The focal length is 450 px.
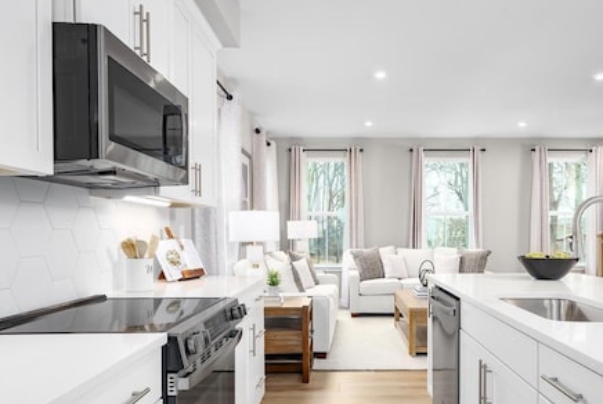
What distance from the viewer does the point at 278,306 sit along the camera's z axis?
3.45 m

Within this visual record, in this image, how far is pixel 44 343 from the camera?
3.73 feet

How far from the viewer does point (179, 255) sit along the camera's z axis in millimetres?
2812

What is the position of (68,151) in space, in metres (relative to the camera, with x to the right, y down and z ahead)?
(-0.61, -0.13, 1.30)

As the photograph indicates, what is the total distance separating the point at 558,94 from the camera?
15.9 ft

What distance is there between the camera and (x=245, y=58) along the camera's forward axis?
4117 mm

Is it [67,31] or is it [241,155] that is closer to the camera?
[67,31]

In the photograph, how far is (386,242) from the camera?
23.6 feet

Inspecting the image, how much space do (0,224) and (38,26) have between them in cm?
64

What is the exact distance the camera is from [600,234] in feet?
19.4

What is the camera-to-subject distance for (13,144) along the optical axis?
112 centimetres

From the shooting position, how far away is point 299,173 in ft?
23.7

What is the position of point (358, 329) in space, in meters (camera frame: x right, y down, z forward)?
(0.67, 1.49, 5.09)

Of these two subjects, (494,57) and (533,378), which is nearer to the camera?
(533,378)

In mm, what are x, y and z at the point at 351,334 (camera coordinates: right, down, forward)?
(567, 1471, 4876)

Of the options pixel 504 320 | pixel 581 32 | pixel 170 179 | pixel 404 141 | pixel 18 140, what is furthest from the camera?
pixel 404 141

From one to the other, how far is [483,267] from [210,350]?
5342 mm

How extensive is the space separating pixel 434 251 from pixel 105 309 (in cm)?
553

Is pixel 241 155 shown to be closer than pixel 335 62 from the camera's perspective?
No

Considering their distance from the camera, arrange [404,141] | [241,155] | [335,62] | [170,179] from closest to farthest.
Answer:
[170,179] → [335,62] → [241,155] → [404,141]

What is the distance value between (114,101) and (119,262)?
110 centimetres

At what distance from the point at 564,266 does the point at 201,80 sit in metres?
2.20

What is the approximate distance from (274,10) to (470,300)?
2408 mm
